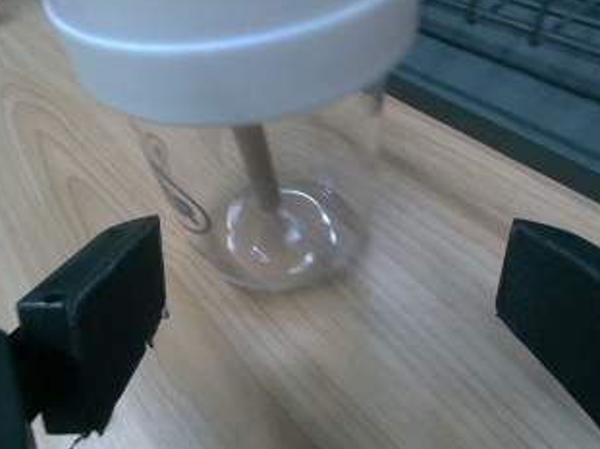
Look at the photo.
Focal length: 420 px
(1) Depth of pixel 373,264 from the viewer?
(a) 0.160 m (b) 0.283 m (c) 0.051 m (d) 0.090 m
Solution: a
(2) Which is at a greater distance from the camera, pixel 327,29 or pixel 448,386?
(a) pixel 327,29 (b) pixel 448,386
Solution: b
(3) Guess how far pixel 442,411 is from the lens.
(a) 0.127 m (b) 0.085 m
Solution: a
(4) How far away does pixel 83,18 sit from the point where this was shot?
(a) 0.073 m (b) 0.153 m
Solution: a
(5) Which of these two is further from the camera: pixel 93,274, pixel 20,214?
(a) pixel 93,274 (b) pixel 20,214
Solution: b
